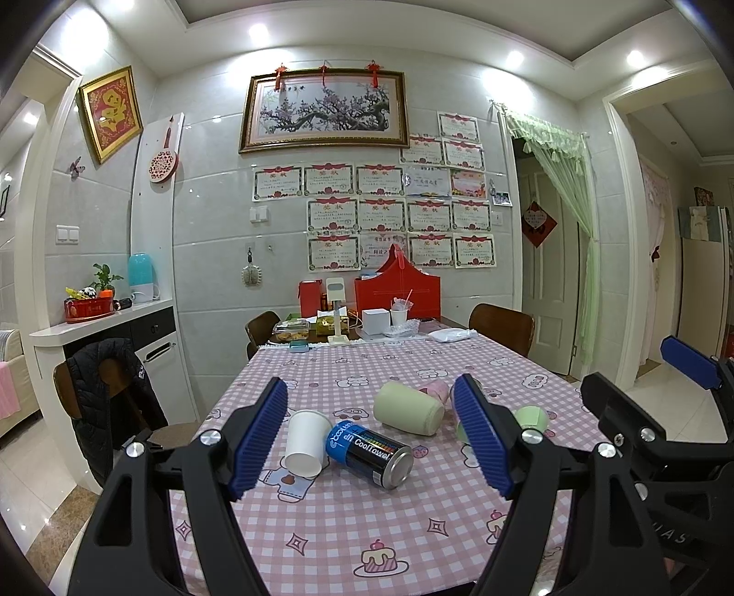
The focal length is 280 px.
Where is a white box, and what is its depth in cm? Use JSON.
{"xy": [375, 321], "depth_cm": 112.2}
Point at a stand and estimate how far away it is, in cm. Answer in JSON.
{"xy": [337, 317], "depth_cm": 100.5}
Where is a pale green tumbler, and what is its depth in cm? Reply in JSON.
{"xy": [408, 415], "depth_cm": 42.4}
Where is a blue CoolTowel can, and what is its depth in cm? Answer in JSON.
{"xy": [369, 454], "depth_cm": 31.8}
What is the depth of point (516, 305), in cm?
165.1
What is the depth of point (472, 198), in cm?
151.5
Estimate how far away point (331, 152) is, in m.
1.377
